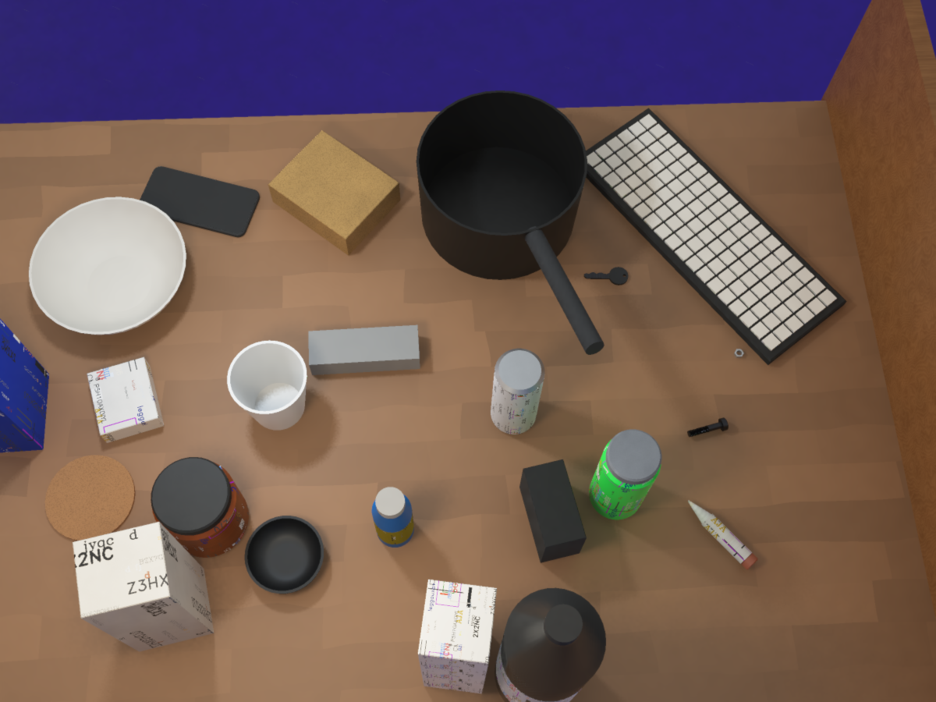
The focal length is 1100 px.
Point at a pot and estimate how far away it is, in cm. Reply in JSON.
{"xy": [505, 189], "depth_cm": 139.4}
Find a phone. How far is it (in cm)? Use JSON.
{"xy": [201, 200], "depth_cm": 137.6}
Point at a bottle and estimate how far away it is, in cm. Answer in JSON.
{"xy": [393, 517], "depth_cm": 111.9}
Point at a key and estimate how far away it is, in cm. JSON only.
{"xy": [612, 275], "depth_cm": 134.7}
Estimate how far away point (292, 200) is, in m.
1.339
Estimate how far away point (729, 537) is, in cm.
120.4
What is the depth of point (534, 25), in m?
2.473
